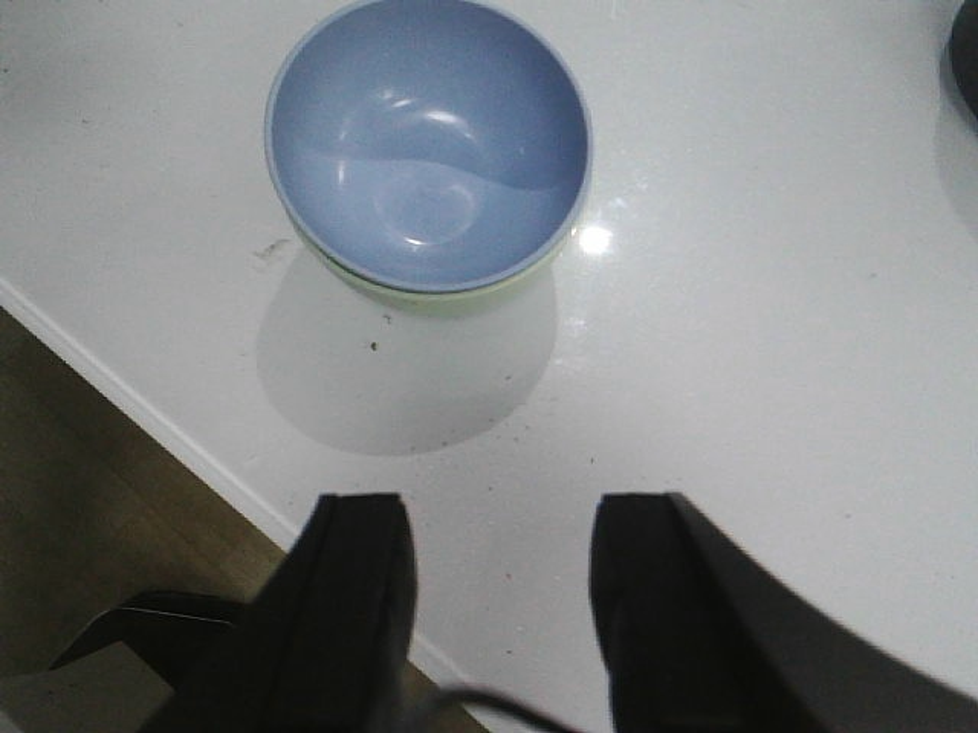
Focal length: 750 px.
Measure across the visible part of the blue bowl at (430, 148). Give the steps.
Physical span ≈ 13.4 cm
Opposite edges: (266, 146), (589, 146)
Span in the image = 589 - 266 = 323 px
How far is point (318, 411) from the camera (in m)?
0.341
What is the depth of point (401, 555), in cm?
10.3
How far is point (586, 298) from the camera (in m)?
0.365
